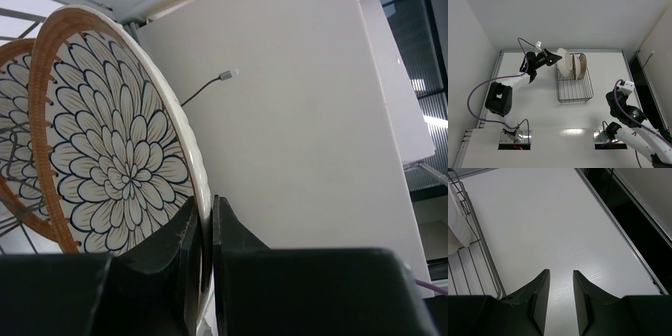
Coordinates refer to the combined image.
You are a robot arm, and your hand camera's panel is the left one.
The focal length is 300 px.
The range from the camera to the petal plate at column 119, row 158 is 0.187m.
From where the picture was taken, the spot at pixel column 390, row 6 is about 3.287m away.
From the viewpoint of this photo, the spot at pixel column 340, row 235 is 0.949m away.
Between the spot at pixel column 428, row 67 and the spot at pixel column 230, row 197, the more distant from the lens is the spot at pixel column 428, row 67.
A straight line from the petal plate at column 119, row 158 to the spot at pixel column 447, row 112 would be 4.153m long.
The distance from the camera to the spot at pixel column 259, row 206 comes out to 0.981m.
